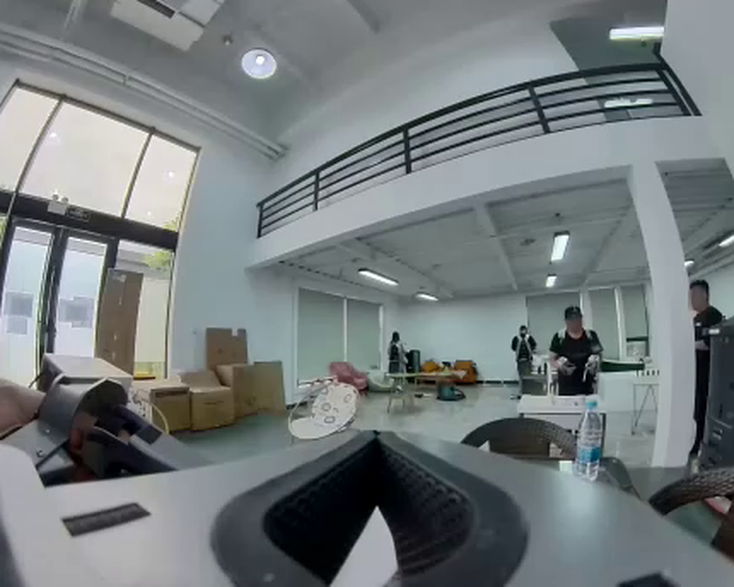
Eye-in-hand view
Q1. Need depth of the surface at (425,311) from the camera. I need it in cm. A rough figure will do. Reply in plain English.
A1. About 694 centimeters from the camera.

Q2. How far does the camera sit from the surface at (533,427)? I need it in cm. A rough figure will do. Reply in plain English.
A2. 91 centimeters, roughly.

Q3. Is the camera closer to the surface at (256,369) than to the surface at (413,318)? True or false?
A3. true

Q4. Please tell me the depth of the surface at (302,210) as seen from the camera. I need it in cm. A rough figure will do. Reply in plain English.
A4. About 363 centimeters from the camera.

